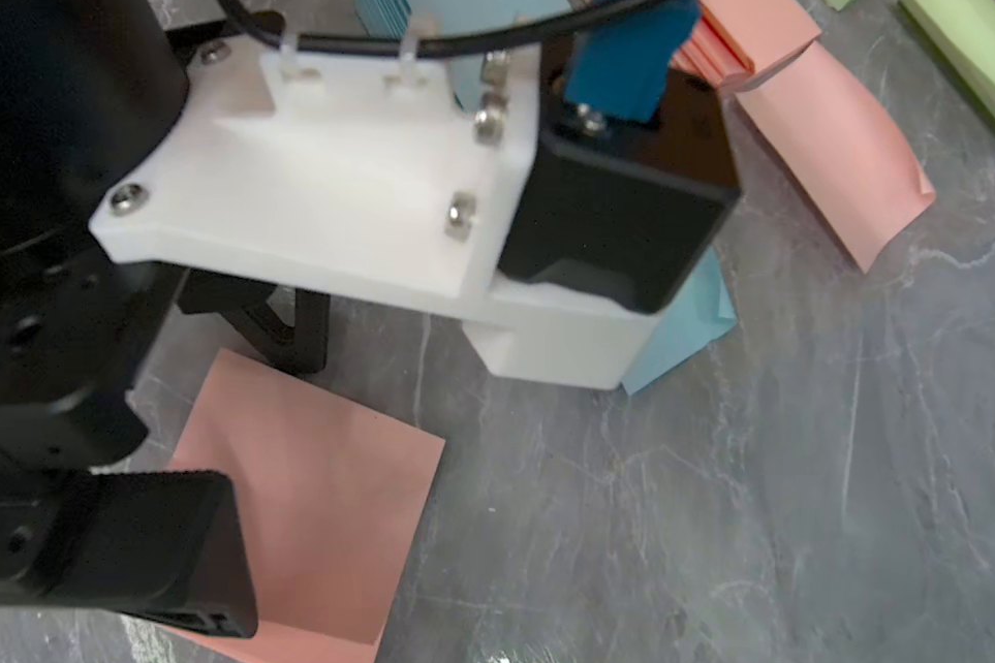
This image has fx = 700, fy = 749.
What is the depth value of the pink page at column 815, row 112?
Around 28.1 centimeters
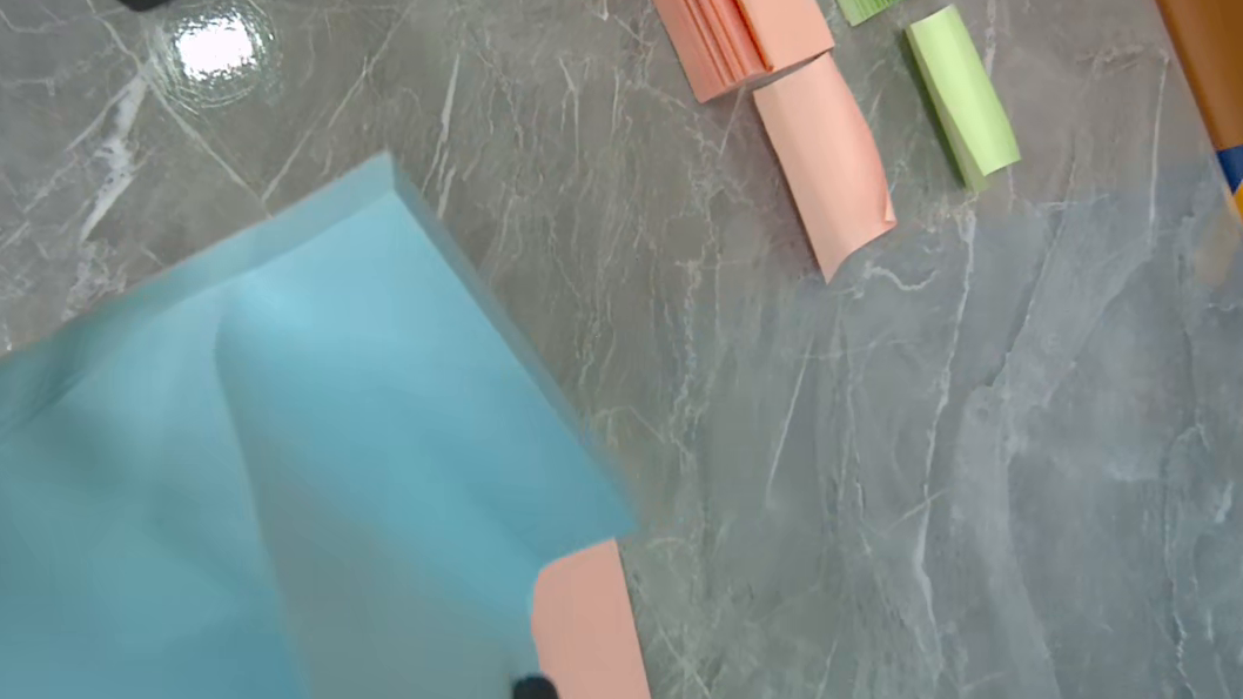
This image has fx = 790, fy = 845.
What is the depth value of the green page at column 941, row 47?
Around 36.8 centimeters
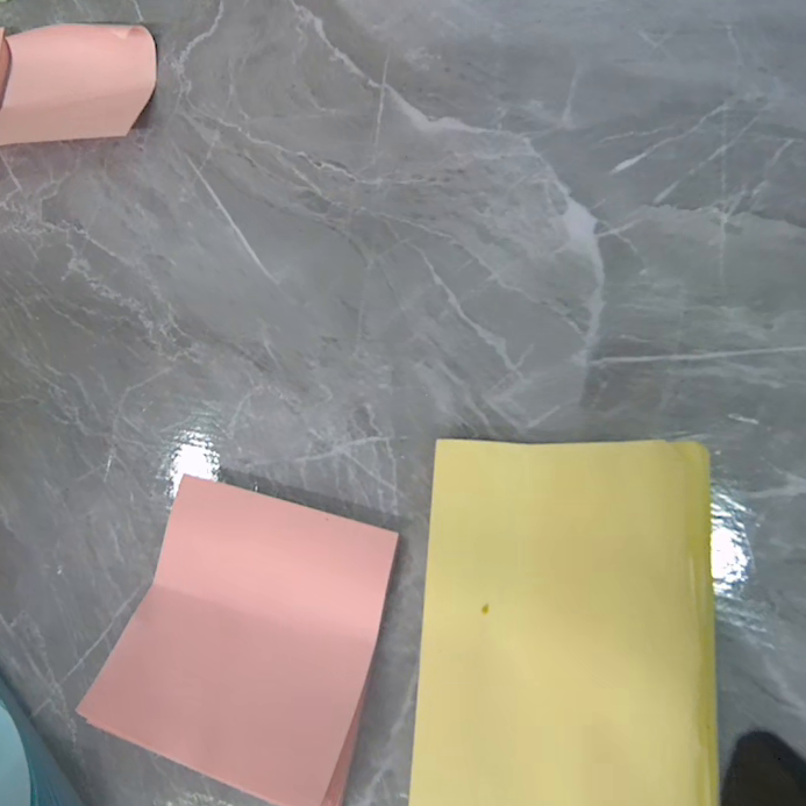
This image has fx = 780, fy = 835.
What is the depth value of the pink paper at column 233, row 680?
Around 22.9 centimeters
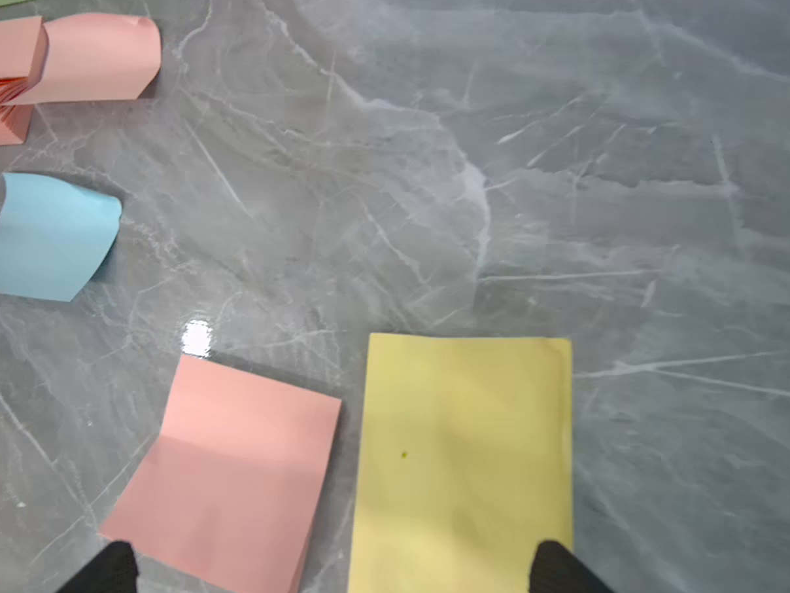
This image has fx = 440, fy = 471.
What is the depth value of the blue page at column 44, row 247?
Around 22.9 centimeters
